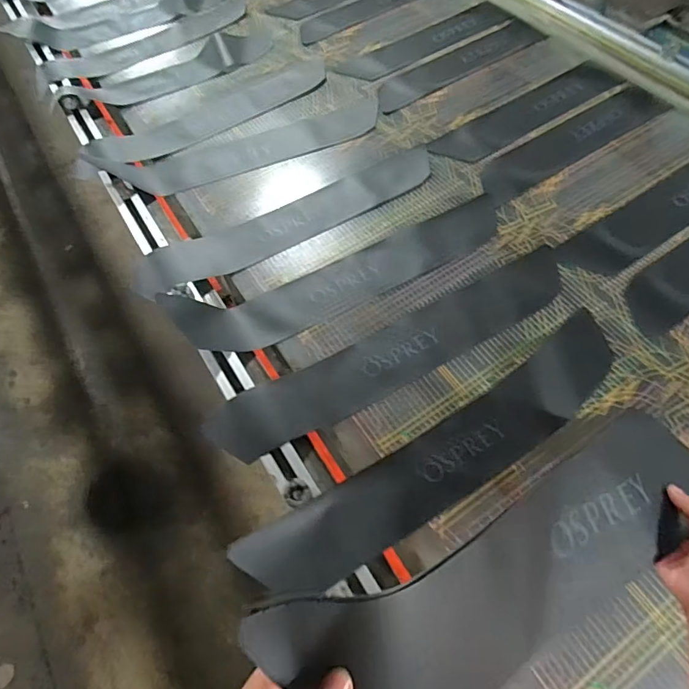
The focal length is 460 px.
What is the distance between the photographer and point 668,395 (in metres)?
0.737

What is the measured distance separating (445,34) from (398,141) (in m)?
0.449

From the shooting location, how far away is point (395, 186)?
1.007 m

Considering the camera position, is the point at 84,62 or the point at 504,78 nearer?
the point at 504,78

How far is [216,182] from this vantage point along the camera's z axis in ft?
3.519

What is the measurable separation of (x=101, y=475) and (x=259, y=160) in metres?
1.103

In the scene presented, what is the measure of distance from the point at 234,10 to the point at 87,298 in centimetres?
113.8

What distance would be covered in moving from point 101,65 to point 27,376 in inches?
42.21

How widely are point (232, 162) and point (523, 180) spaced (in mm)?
664

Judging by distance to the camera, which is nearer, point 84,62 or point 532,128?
point 532,128

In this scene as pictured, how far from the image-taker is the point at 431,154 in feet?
3.460

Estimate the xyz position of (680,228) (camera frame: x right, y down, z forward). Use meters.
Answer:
(0.634, -0.218, 0.870)

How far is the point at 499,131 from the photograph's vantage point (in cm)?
108.7

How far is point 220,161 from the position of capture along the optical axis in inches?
43.33

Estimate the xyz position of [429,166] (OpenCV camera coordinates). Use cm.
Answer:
(19.0, -39.7, 103.4)

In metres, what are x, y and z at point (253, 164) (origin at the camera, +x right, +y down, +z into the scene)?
(-0.215, -0.425, 1.101)

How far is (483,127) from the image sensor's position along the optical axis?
1.100 meters

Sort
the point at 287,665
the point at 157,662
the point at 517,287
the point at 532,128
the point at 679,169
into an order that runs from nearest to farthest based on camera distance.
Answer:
the point at 287,665 < the point at 517,287 < the point at 679,169 < the point at 532,128 < the point at 157,662

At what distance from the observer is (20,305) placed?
6.152 ft

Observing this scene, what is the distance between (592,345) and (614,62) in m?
0.904

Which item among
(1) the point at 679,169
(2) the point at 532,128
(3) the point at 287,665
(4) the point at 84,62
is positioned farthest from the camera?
(4) the point at 84,62

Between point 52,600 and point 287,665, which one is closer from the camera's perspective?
point 287,665

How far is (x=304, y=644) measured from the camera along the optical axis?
282mm
